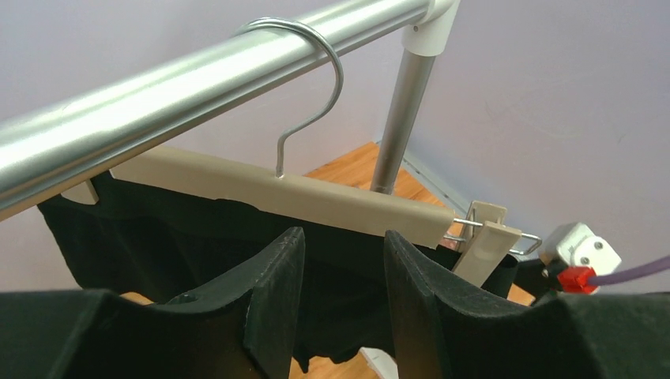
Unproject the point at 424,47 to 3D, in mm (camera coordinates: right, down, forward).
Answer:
(47, -82, 192)

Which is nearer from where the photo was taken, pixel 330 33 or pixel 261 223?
pixel 330 33

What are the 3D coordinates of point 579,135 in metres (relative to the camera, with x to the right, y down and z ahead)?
(0.423, -0.102, 0.598)

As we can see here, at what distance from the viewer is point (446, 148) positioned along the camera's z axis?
84.4cm

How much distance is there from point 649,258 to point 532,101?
0.347m

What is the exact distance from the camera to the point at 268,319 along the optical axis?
94 mm

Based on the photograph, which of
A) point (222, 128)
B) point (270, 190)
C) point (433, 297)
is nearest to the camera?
point (433, 297)

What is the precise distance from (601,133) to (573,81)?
0.099 meters

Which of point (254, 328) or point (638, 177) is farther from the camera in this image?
point (638, 177)

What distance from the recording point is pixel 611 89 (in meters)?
0.532

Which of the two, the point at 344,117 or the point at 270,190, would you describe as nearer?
the point at 270,190

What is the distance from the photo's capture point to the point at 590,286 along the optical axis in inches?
9.91

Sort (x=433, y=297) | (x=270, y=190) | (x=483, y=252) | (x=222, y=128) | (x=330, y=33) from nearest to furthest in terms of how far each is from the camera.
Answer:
(x=433, y=297), (x=330, y=33), (x=270, y=190), (x=483, y=252), (x=222, y=128)

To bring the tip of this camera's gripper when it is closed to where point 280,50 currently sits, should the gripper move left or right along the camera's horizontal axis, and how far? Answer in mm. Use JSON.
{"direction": "left", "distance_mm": 19}

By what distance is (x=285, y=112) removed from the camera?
624mm

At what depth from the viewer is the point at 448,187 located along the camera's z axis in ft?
2.904

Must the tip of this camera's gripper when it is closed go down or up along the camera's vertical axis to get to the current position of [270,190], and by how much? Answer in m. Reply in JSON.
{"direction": "up", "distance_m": 0.020}

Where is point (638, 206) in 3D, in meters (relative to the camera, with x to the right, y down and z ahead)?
(0.508, 0.023, 0.575)

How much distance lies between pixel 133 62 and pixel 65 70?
0.068m

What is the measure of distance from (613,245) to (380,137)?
55.9 centimetres

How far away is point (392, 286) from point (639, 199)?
0.663m

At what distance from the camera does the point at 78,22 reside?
0.348m

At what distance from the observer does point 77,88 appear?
1.266 feet

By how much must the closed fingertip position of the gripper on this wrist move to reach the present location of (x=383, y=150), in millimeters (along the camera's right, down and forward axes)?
(34, -52, 120)

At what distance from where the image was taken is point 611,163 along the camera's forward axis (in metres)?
0.578

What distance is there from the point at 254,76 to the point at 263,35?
1.7cm

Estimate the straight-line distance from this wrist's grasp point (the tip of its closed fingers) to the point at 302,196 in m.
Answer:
0.036
